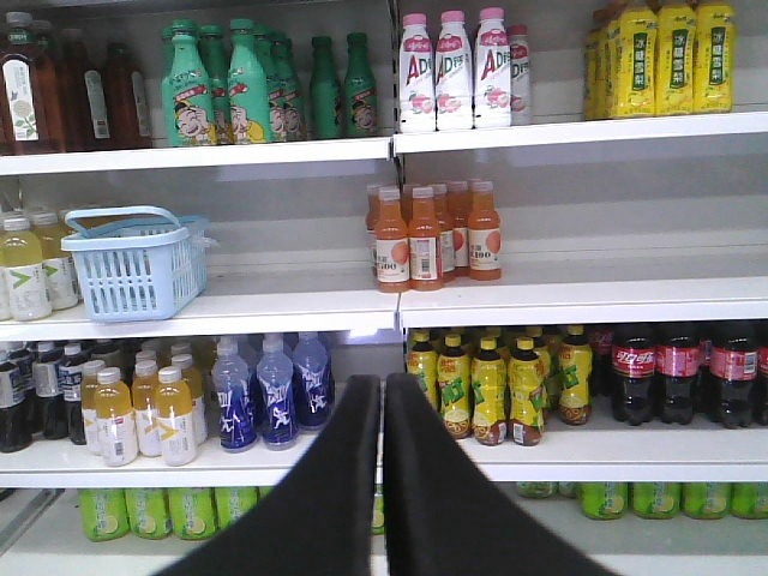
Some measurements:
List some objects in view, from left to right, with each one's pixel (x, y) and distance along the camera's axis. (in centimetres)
green can: [103, 513]; 131.3 cm
green can: [148, 509]; 130.7 cm
light blue plastic basket: [149, 264]; 101.8 cm
green can: [192, 509]; 129.8 cm
green glass bottle: [214, 55]; 103.7 cm
blue bottle: [238, 433]; 116.9 cm
green glass bottle: [247, 78]; 98.9 cm
blue bottle: [275, 369]; 115.0 cm
blue bottle: [312, 397]; 123.6 cm
green glass bottle: [325, 87]; 121.8 cm
green glass bottle: [360, 95]; 121.0 cm
orange juice bottle: [391, 232]; 111.0 cm
white pink bottle: [417, 60]; 101.4 cm
orange juice bottle: [424, 229]; 111.1 cm
white pink bottle: [454, 90]; 101.5 cm
orange juice bottle: [484, 222]; 116.8 cm
white pink bottle: [492, 90]; 100.6 cm
dark cola bottle: [634, 345]; 115.6 cm
green can: [701, 501]; 126.6 cm
pale yellow juice bottle: [715, 35]; 96.4 cm

